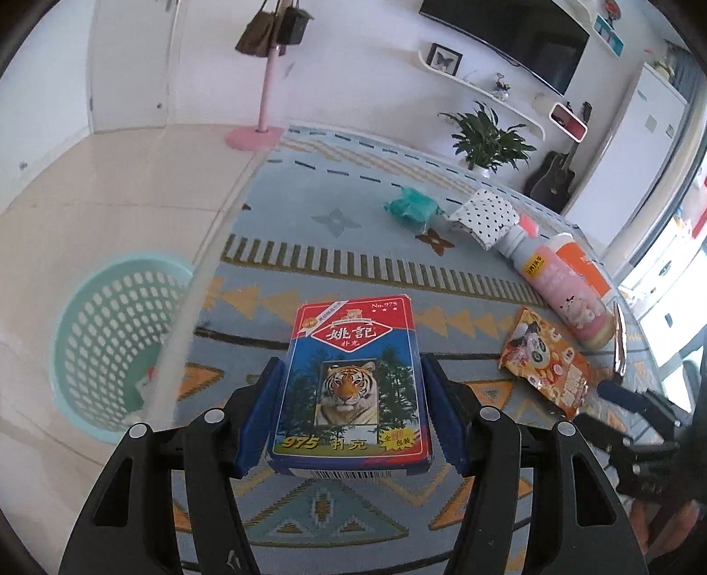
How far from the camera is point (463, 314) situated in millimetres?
210

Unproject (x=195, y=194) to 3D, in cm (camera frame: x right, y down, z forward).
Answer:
(-57.0, -33.8, 84.1)

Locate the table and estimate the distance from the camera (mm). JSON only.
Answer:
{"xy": [309, 228], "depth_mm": 227}

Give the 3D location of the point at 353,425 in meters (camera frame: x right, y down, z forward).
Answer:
(0.000, 0.048, 0.088)

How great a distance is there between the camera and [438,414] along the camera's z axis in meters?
0.087

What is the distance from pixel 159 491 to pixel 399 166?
423 mm

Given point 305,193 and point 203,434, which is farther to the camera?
point 305,193

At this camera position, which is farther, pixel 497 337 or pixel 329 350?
pixel 497 337

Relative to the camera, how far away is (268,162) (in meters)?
0.286

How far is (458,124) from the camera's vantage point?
1418 mm

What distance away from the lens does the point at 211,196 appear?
2.794 ft

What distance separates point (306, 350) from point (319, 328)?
0.015 meters

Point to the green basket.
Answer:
[115, 345]

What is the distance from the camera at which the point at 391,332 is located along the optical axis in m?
0.123

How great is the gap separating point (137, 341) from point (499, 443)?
543 mm

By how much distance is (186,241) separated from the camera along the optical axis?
691 millimetres

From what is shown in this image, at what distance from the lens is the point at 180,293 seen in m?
0.358

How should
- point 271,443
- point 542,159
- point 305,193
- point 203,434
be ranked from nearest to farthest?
point 203,434
point 271,443
point 305,193
point 542,159

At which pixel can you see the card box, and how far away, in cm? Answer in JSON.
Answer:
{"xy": [353, 380], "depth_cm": 10.5}

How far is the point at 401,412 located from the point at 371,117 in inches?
66.37
